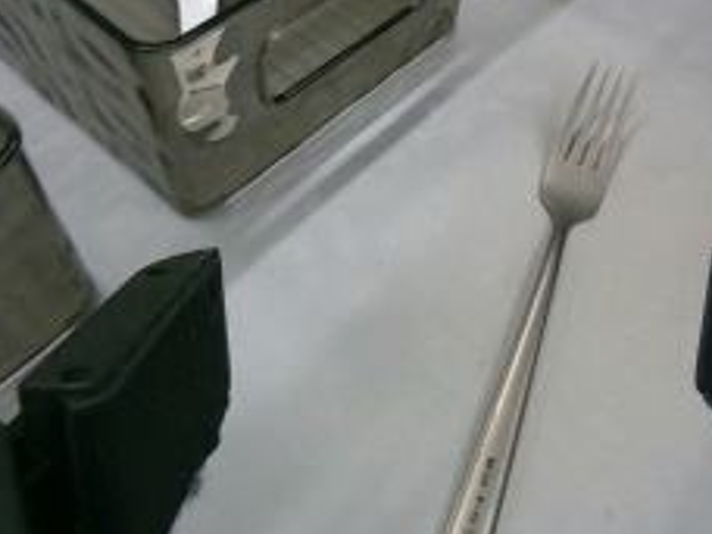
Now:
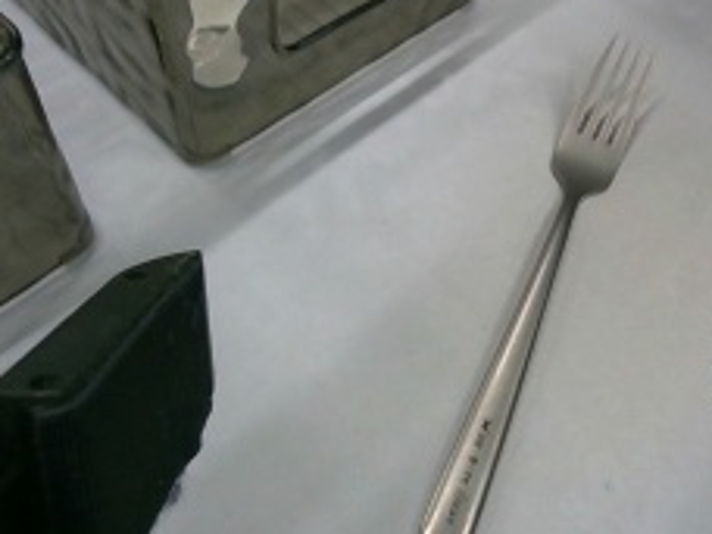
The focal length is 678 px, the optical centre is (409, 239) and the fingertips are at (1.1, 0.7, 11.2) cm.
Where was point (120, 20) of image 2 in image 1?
[110, 87]
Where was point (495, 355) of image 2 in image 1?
[495, 392]
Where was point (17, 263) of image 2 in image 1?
[26, 332]
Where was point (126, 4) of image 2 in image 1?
[116, 74]
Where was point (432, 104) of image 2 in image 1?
[420, 138]
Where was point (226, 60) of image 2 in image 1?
[216, 120]
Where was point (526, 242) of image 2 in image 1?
[519, 274]
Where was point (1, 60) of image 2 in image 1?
[4, 154]
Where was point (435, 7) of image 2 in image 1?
[419, 38]
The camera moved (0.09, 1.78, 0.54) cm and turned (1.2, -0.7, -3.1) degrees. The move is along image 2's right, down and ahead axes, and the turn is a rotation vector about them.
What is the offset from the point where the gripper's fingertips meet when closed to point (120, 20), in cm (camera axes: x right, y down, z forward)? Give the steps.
Same point in image 1: (110, 87)
Lens distortion: small
Corrected for the turn = (110, 87) rotated by (-1.2, 0.7, 3.1) degrees = (129, 87)
Shift in y = 87 - 20 = 67 px
Pixels from centre = 87 - 239 = -152 px
Depth = (focal length × move down - pixels from centre × move ahead) / shift = (678 × 1.78 - (-152) × 0.54) / 67 = (1206.84 - (-82.08)) / 67 = 1288.92 / 67 = 19.2 cm
Right of the camera = (x - centre x) × depth / focal length = (120 - 409) × 19.2 / 678 = -8.2 cm
Down from the camera = (y - centre y) × depth / focal length = (20 - 239) × 19.2 / 678 = -6.2 cm
From the fingertips = (right, down, depth) - fingertips = (-8.2, -6.2, 19.2) - (1.1, 0.7, 11.2) = (-9.3, -6.9, 8.0) cm
If I closed now, would that point be between the fingertips? no
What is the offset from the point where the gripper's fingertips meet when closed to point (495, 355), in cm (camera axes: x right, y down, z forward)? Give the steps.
Same point in image 1: (495, 392)
Lens distortion: small
Corrected for the turn = (495, 392) rotated by (-1.2, 0.7, 3.1) degrees = (495, 412)
Shift in y = 412 - 355 = 57 px
Pixels from centre = 412 - 239 = 173 px
Depth = (focal length × move down - pixels from centre × move ahead) / shift = (678 × 1.78 - 173 × 0.54) / 57 = (1206.84 - 93.42) / 57 = 1113.42 / 57 = 19.5 cm
Right of the camera = (x - centre x) × depth / focal length = (495 - 409) × 19.5 / 678 = 2.5 cm
Down from the camera = (y - centre y) × depth / focal length = (355 - 239) × 19.5 / 678 = 3.3 cm
From the fingertips = (right, down, depth) - fingertips = (2.5, 3.3, 19.5) - (1.1, 0.7, 11.2) = (1.4, 2.6, 8.3) cm
If I closed now, would that point be between the fingertips? no
